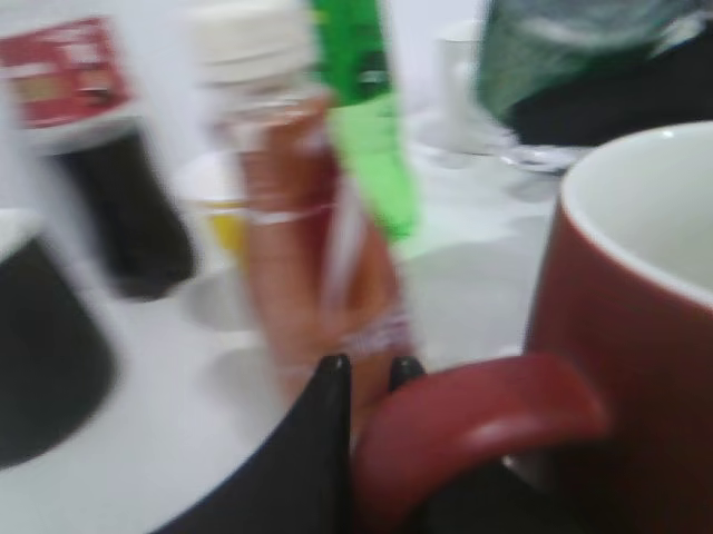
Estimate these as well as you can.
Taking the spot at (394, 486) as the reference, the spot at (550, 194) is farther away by 0.252 meters.
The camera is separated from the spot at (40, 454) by 0.232 meters.
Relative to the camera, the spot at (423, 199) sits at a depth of 0.346 meters.
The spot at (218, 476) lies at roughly 0.203 meters from the camera.
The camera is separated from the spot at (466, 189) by 0.346 meters.
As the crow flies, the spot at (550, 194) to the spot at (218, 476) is 0.230 meters.
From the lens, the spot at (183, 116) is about 0.429 meters away.
